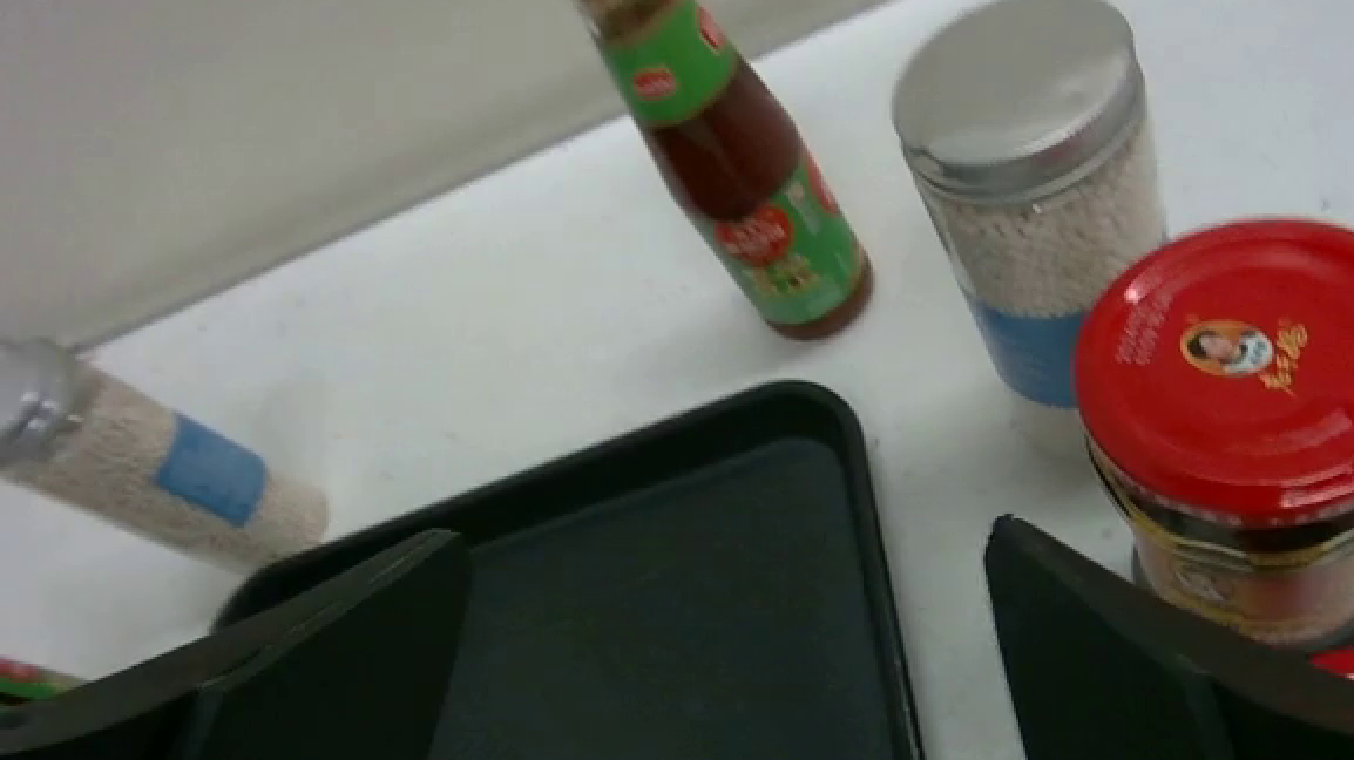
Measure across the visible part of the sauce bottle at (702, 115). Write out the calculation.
True size ≈ 4.4 cm
Edges: (650, 147), (761, 81)
Size in the image = √((761 - 650)² + (147 - 81)²) = 129 px
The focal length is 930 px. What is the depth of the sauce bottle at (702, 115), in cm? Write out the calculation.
Distance from the camera = focal length × true size / size in the image = 930 × 4.4 / 129 = 31.7 cm
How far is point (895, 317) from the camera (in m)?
0.39
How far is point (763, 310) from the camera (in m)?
0.39
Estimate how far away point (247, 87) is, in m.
0.58
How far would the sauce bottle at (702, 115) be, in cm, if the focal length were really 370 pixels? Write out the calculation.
Distance from the camera = focal length × true size / size in the image = 370 × 4.4 / 129 = 12.6 cm
